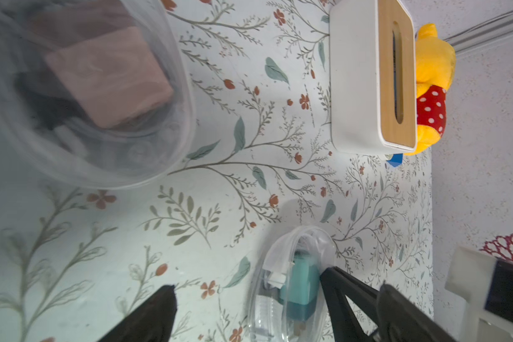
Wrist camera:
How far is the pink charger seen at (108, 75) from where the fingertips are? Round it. 0.12 m
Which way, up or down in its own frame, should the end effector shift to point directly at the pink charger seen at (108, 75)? up
